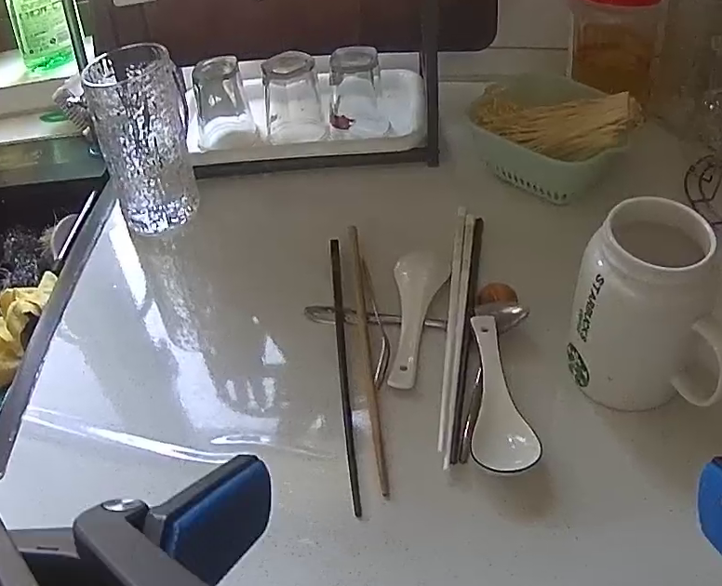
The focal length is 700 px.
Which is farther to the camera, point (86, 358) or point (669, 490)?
point (86, 358)

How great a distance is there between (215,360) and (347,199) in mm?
203

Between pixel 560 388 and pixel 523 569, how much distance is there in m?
0.135

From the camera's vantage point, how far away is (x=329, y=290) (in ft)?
1.778

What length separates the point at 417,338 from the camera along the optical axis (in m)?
0.492

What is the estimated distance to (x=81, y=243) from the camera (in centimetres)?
61.4

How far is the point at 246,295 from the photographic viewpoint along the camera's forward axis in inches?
21.45

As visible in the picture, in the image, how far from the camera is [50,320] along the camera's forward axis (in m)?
0.547

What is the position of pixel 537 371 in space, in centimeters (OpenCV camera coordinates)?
(12.0, 5.4, 46.5)

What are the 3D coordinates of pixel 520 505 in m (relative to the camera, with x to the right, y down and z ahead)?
(0.092, 0.127, 0.394)

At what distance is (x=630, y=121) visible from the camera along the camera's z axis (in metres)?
0.544

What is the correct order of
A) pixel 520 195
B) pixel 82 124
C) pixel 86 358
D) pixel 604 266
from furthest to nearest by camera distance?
pixel 82 124
pixel 520 195
pixel 86 358
pixel 604 266

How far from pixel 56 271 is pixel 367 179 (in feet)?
1.012

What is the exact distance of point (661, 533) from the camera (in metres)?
0.367

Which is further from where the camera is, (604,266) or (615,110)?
(615,110)

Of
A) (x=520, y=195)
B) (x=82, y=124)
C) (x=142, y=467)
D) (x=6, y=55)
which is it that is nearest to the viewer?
(x=142, y=467)

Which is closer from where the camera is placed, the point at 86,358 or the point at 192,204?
the point at 86,358

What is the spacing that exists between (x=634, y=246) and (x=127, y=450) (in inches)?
14.03

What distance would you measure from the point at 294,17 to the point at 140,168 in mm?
200

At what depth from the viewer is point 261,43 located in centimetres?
64.1

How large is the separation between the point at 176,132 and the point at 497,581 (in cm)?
43.8

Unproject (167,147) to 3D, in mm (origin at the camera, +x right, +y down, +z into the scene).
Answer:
(-170, -123, 577)

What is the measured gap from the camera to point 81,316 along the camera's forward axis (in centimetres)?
54.5
